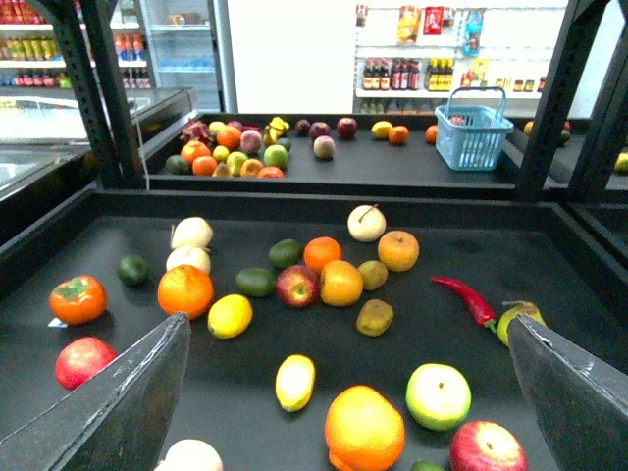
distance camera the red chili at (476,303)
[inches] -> The red chili at (476,303) sits about 28.0 inches away.
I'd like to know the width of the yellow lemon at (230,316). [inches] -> Looks like 2.9 inches.
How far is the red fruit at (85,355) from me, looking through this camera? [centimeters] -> The camera is 55.6 centimeters from the red fruit at (85,355).
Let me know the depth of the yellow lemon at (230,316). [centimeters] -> It's 65.6 centimeters away.
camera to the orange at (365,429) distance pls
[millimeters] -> Its depth is about 449 millimeters.
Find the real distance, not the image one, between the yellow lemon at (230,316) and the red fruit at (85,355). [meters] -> Just about 0.215 meters.
